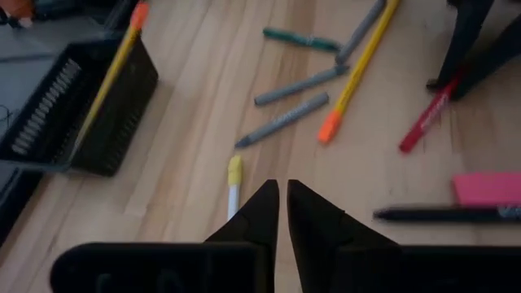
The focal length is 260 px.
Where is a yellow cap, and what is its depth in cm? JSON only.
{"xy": [236, 163], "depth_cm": 21.0}
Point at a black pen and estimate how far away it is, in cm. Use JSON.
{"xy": [505, 214], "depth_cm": 14.2}
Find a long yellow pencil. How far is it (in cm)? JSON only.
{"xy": [334, 120], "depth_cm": 20.1}
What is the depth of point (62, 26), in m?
2.569
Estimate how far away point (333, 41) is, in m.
0.249
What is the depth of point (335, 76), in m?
0.228
